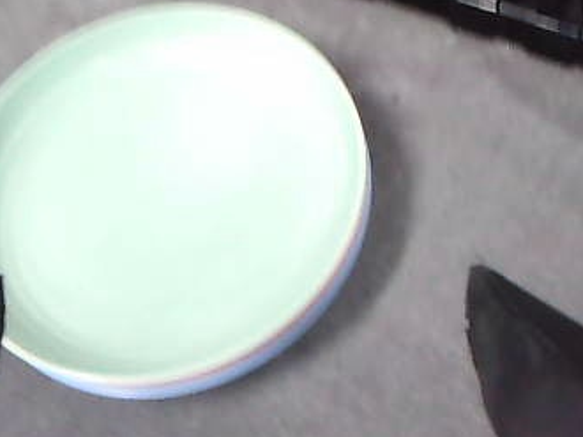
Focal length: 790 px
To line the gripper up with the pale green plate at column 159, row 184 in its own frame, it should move 3.9 centimetres left and 11.5 centimetres down.
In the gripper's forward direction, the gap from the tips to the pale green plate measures 26.3 centimetres.
